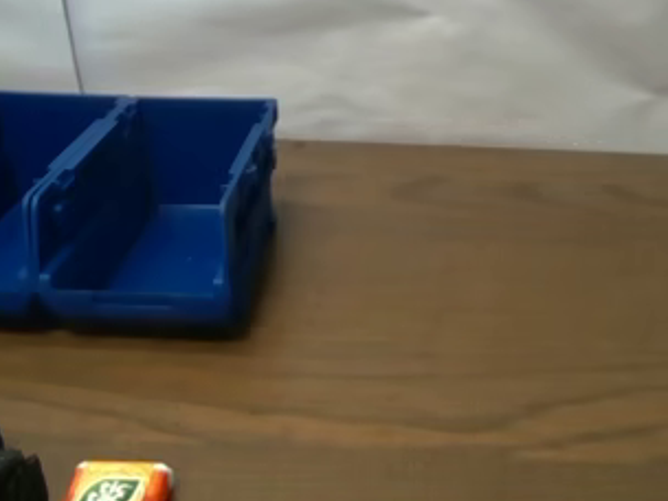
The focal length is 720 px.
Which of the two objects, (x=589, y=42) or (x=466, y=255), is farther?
(x=589, y=42)

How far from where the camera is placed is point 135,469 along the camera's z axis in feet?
0.968

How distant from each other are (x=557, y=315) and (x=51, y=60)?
1.467ft

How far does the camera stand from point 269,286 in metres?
0.431

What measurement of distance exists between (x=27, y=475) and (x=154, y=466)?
8.31 inches

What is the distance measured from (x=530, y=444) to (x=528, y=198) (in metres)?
0.241

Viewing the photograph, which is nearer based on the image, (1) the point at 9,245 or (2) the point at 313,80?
(1) the point at 9,245

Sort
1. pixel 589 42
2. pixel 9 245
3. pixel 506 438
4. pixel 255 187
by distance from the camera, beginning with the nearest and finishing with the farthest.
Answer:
pixel 506 438 < pixel 255 187 < pixel 9 245 < pixel 589 42

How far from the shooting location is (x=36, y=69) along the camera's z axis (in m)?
0.603

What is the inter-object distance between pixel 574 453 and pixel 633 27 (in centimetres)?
35.5

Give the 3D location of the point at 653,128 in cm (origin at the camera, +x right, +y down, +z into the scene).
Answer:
(26.0, -9.9, 56.3)

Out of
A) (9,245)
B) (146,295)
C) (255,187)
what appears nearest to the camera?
(146,295)

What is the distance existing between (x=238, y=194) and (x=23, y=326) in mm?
139

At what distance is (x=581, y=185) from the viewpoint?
53.3 cm

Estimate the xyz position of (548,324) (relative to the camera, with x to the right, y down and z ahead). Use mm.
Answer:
(120, 41, 393)

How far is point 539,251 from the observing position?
0.457 metres

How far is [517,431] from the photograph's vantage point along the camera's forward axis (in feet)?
1.073

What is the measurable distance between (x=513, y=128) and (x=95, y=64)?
13.52 inches

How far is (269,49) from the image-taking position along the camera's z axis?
0.571 metres

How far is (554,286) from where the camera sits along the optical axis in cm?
42.3

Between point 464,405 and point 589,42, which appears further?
point 589,42

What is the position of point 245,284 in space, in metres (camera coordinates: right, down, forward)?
(-0.046, 0.018, 0.391)

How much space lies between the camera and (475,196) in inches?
20.60
